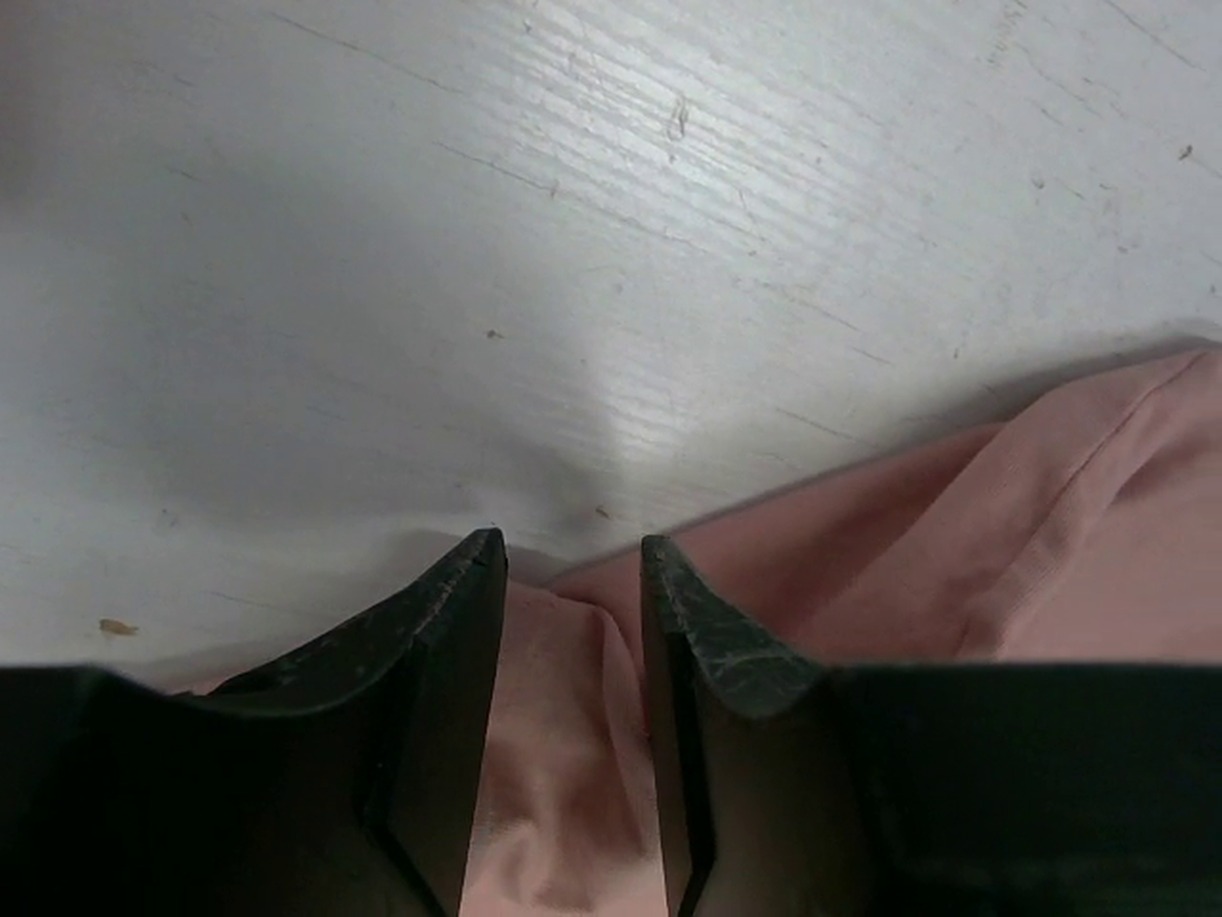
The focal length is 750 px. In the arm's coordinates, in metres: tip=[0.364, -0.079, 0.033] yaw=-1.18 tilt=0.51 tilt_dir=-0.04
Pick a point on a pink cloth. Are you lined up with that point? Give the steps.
Pink cloth: at (1054, 533)
Where the gripper would land: (554, 510)
Gap right in the image ≈ 0.114 m
Gap up in the image ≈ -0.008 m
Image right, in the arm's axes = (cos(yaw), sin(yaw)) = (cos(-1.18), sin(-1.18)) = (0.381, -0.925)
Image up, in the arm's axes = (-sin(yaw), cos(yaw)) = (0.925, 0.381)
Move = gap right × image right + gap up × image up = 0.114 × (0.381, -0.925) + (-0.008) × (0.925, 0.381) = (0.036, -0.108) m
Goal = tip + move = (0.364, -0.079) + (0.036, -0.108) = (0.400, -0.187) m
Distance to move = √(0.036² + (-0.108)²) = 0.114 m
Lined up (within 0.02 m)? 0.114 ≥ 0.02, so no
